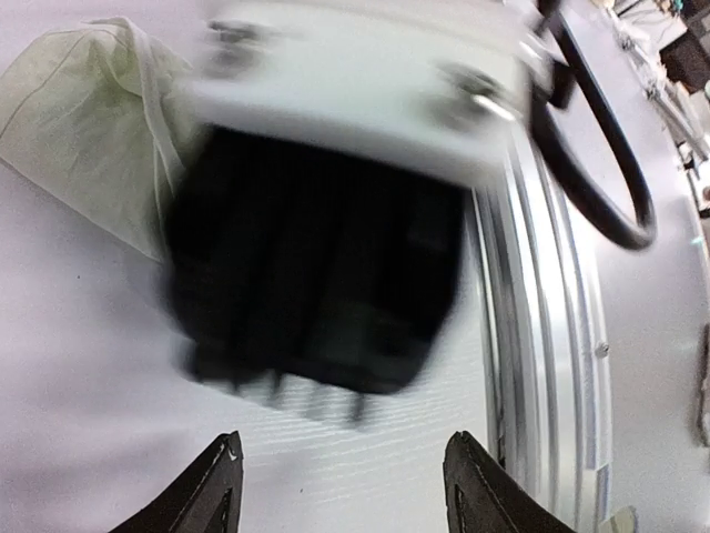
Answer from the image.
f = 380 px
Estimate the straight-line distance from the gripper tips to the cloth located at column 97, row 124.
165 mm
